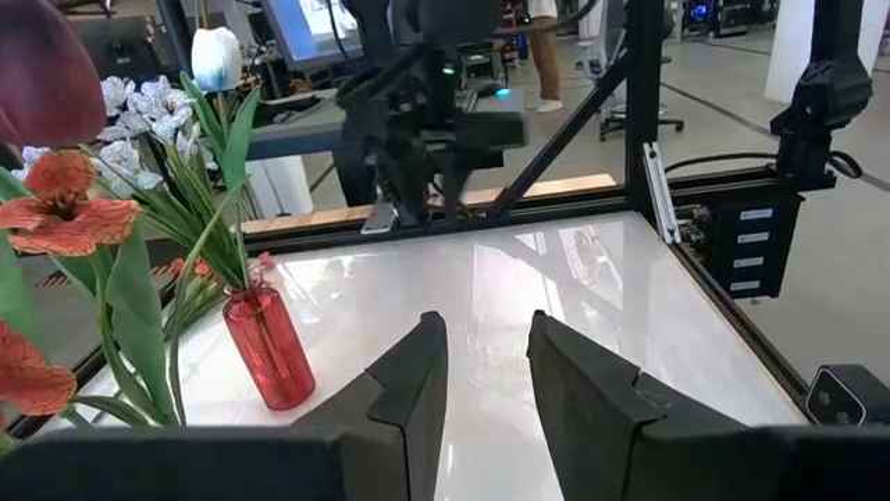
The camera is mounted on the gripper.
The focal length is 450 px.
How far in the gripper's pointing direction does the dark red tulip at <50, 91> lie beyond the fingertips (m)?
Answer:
0.038
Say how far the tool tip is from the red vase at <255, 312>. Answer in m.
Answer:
0.351
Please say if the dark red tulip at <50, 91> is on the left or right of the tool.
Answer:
left
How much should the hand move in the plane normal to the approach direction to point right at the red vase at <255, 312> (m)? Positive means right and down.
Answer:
[-0.186, 0.132]
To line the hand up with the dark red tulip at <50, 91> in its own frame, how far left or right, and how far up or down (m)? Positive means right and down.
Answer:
[-0.124, -0.056]
